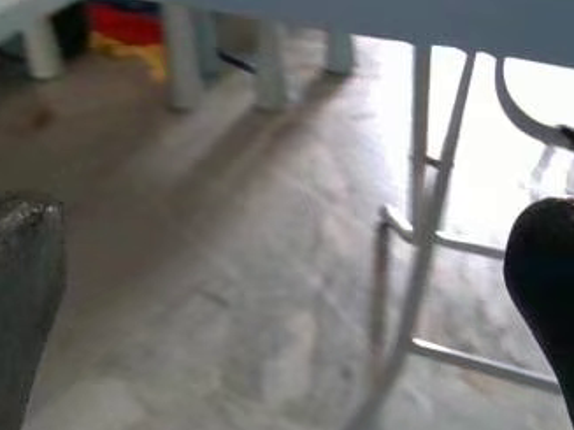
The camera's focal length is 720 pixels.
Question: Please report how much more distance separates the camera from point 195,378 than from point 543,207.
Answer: ~38.1 in

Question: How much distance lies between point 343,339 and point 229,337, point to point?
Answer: ~7.0 in

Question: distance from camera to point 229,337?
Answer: ~44.4 in

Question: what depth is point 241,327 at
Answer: ~45.1 in

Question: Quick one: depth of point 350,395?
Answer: ~41.2 in

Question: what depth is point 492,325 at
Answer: ~45.0 in

